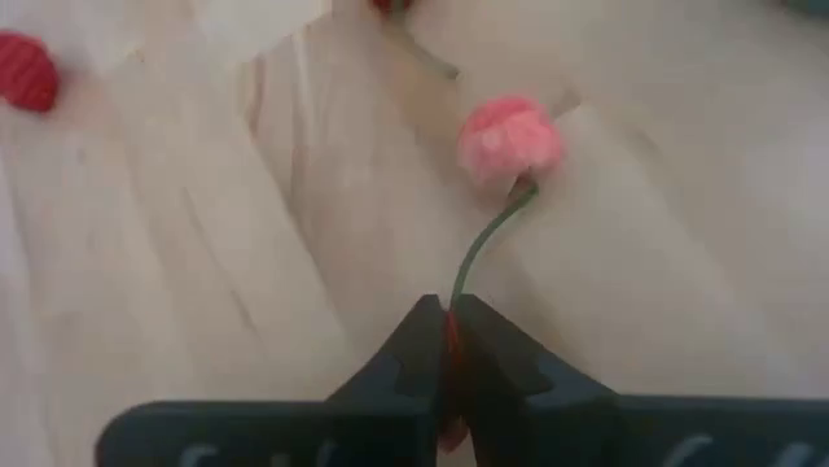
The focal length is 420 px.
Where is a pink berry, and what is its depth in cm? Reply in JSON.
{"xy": [511, 136], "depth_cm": 10.2}
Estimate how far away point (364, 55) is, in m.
0.14
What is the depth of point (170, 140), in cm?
14.8
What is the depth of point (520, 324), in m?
0.11
